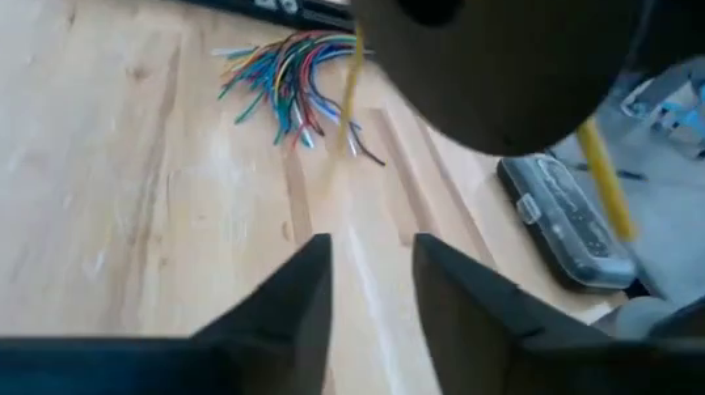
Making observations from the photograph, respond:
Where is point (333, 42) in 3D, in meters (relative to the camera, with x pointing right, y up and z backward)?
(-0.022, 0.176, -0.476)

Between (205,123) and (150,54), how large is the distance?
0.098 m

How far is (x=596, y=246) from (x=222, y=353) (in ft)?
1.314

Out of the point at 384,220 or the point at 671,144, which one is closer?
the point at 384,220

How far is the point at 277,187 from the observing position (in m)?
0.317

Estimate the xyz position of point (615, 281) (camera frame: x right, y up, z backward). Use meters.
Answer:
(0.217, -0.070, -0.363)

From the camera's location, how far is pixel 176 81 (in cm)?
35.3

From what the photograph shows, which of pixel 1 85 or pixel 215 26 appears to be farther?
pixel 215 26

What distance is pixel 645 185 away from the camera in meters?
2.473

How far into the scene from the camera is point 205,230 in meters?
0.267

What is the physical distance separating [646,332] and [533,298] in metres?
0.279

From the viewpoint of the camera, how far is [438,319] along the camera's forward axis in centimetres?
8.8

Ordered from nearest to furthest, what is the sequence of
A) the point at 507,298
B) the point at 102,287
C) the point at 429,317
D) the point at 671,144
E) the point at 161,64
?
the point at 507,298, the point at 429,317, the point at 102,287, the point at 161,64, the point at 671,144

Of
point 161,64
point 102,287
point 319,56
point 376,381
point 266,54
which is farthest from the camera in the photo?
point 319,56

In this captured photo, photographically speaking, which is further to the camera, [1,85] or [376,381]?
[1,85]

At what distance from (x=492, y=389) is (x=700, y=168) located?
3.745 metres

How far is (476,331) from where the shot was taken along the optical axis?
0.071 m

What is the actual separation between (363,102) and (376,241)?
0.182 meters

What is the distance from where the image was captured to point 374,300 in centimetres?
28.4

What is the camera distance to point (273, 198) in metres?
0.309

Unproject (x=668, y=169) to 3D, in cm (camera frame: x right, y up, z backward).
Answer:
(199.7, 18.1, -275.4)

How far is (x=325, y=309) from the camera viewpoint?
8.3cm

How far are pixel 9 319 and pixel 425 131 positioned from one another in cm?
37.5
